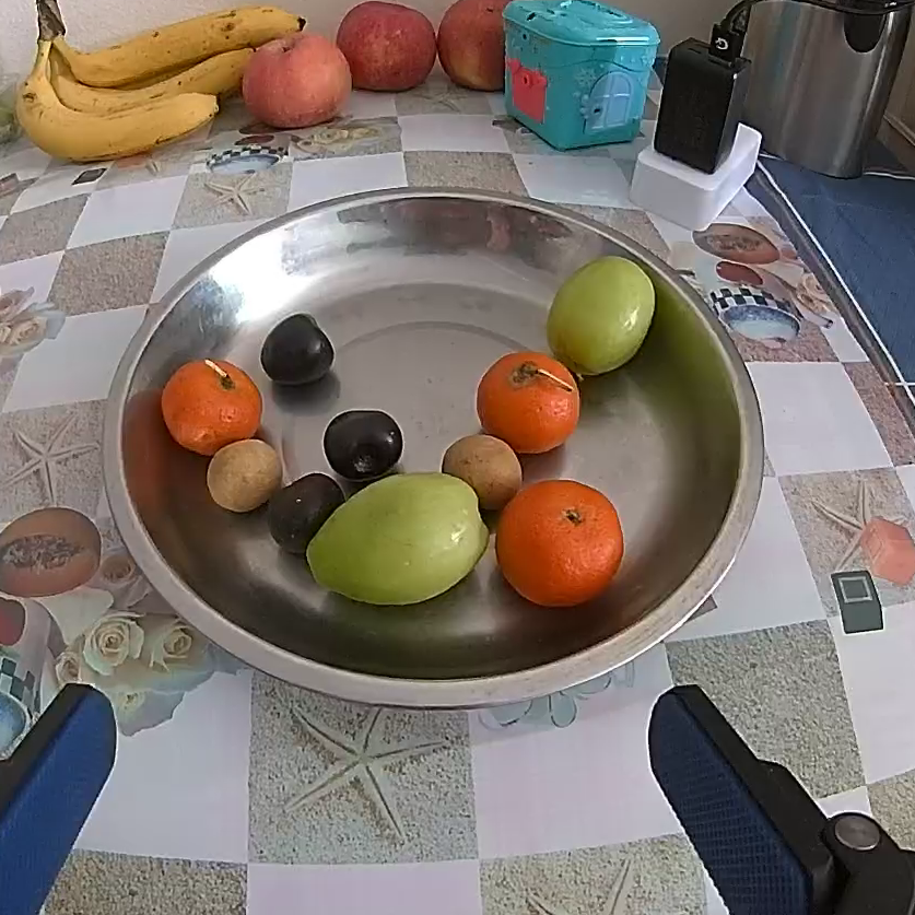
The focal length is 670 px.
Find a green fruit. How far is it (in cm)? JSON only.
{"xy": [408, 538], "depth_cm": 19.1}
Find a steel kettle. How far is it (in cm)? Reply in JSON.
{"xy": [808, 50], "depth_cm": 31.0}
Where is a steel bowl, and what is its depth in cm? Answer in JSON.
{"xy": [425, 286], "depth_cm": 29.4}
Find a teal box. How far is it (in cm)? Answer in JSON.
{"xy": [577, 55], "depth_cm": 30.6}
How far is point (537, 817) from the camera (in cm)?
17.4
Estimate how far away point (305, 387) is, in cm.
26.8
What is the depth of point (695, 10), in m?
0.417
